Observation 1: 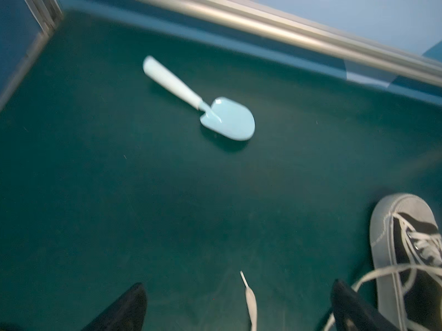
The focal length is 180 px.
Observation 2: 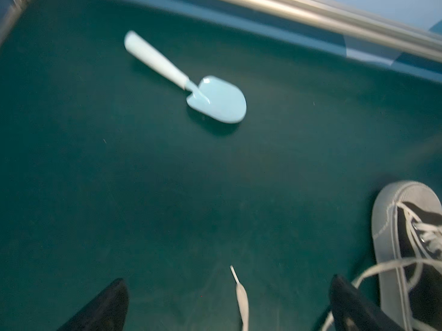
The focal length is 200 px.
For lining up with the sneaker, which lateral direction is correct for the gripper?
Right.
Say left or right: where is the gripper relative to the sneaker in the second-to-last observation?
Left.
